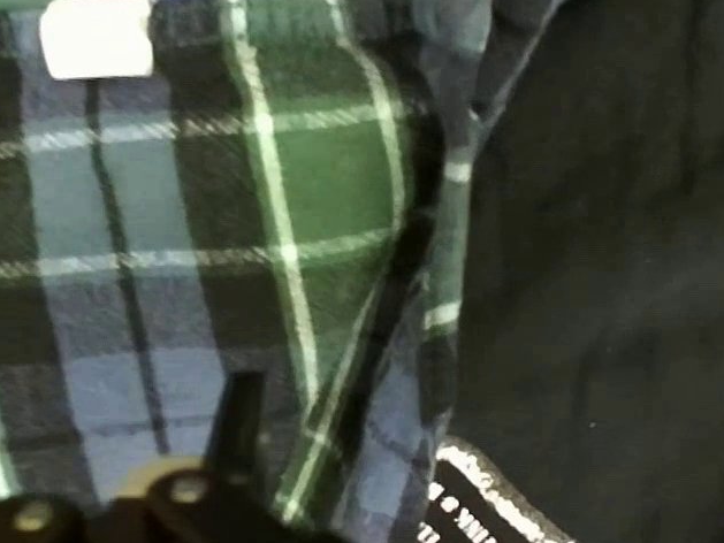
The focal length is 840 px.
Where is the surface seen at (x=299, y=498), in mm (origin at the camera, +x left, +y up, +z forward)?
(15, -54, 198)

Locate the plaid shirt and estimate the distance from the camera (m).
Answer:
(107, 203), 0.197 m

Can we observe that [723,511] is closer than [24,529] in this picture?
No

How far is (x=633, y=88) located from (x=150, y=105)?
120 mm

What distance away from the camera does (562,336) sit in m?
0.24

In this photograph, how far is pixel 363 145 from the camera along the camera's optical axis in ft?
0.61

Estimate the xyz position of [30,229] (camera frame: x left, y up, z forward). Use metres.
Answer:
(0.078, 0.010, 0.199)

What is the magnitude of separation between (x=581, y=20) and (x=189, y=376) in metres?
0.13

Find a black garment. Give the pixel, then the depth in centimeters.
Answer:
[718, 247], 22.5 centimeters

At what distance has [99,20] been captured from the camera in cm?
19.1

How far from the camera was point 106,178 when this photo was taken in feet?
0.64

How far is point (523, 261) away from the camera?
0.24 m

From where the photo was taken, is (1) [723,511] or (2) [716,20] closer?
(2) [716,20]

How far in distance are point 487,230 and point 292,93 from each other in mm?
79

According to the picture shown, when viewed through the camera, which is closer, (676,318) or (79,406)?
(79,406)

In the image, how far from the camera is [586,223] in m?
0.23

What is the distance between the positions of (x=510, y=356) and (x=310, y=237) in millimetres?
87

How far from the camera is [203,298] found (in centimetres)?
19.8

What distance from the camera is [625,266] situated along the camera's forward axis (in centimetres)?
23.3
